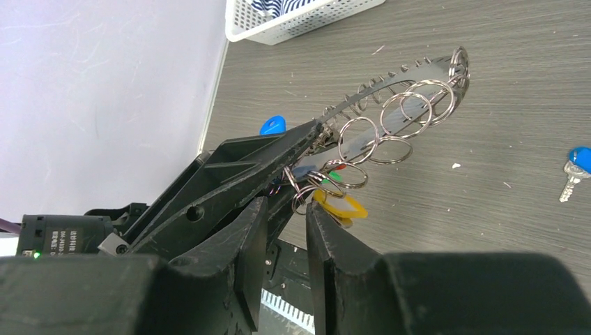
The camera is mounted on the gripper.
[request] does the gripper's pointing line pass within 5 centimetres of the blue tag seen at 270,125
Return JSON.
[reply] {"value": true}
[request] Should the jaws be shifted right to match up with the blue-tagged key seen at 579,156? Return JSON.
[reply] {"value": true}
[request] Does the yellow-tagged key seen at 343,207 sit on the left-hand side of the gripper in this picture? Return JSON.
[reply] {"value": false}
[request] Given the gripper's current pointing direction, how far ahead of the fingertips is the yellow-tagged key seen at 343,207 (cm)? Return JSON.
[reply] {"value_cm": 1.2}
